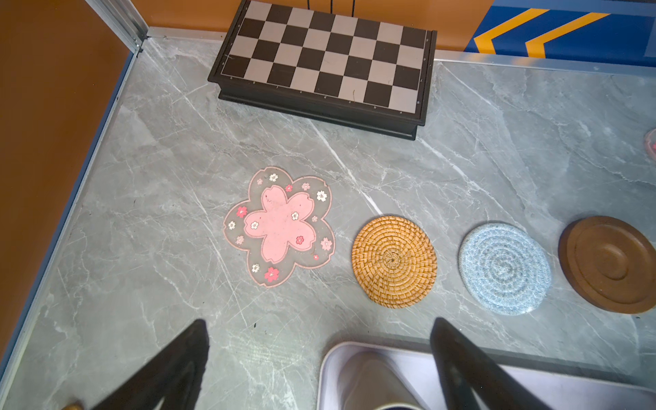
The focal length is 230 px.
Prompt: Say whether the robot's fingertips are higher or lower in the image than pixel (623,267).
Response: lower

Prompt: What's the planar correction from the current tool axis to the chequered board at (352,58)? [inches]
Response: right by 1.8 in, up by 4.4 in

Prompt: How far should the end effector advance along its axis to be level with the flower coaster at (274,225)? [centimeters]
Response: around 20.5 cm

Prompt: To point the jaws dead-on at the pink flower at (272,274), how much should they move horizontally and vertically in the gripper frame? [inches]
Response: left by 2.5 in, down by 4.9 in

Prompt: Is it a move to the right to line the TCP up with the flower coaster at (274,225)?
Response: no

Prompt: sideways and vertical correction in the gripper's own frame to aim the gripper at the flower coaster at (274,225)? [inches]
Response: left by 2.5 in, down by 3.2 in

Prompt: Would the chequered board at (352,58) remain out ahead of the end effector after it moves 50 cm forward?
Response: no

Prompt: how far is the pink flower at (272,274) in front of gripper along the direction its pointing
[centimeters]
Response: around 16.3 cm

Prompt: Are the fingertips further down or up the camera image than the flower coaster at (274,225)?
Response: down

